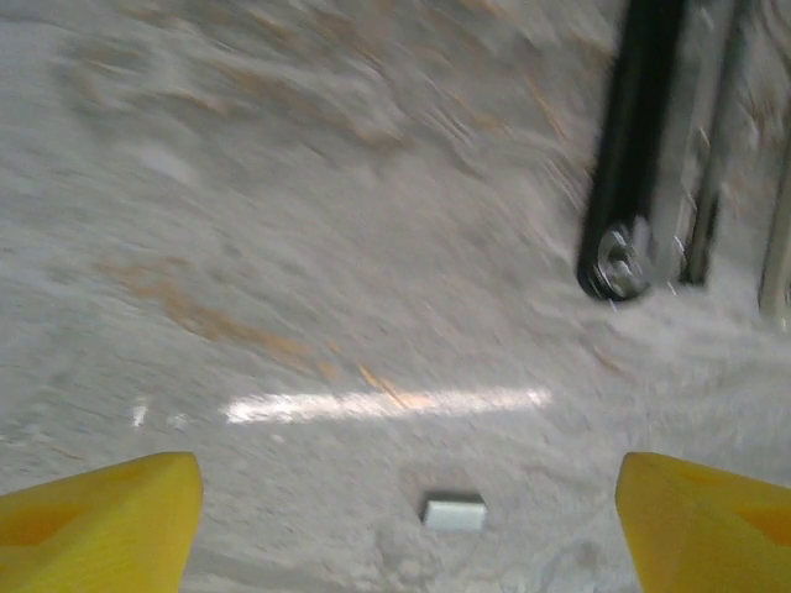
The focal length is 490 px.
Input: How far away from the fingertips is the black bar near (630, 148), in inches? A rough figure will do. Leave out the unit.
Output: 6
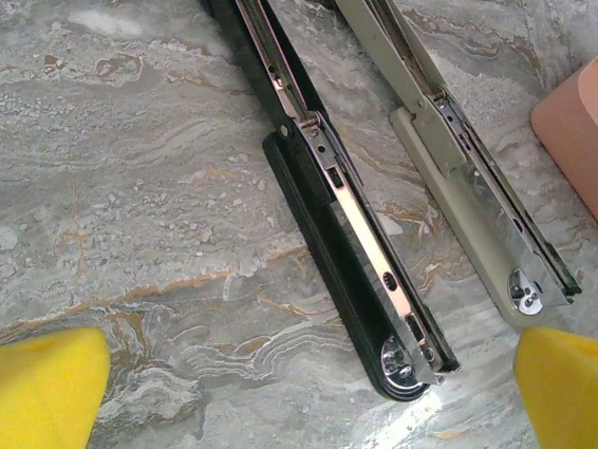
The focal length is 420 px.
Input: How far away from the fingertips is the pink box near (596, 144), in inches? A rough figure will do. Leave out the unit.
Output: 10
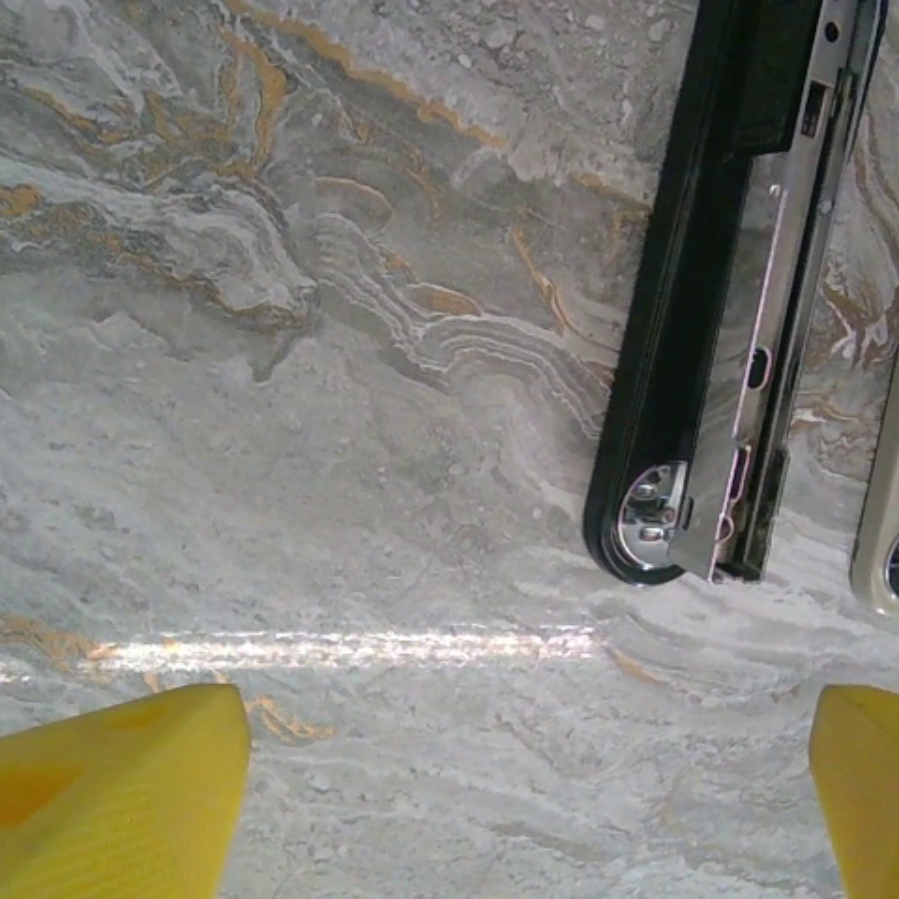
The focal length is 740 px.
Input: How far away from the fingertips is the chrome channel near (735, 300), in inches? A rough figure will do. Leave out the unit.
Output: 4
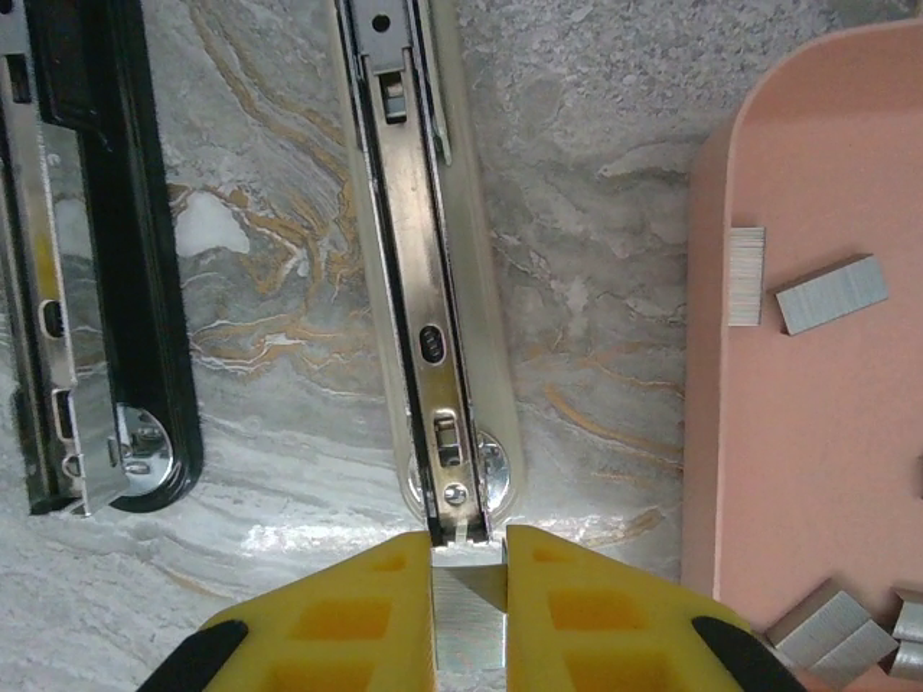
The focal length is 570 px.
Input: How far away from the fingertips is the long black-and-chrome stapler near (139, 289), in inches? A rough figure will do. Leave out the unit.
Output: 5
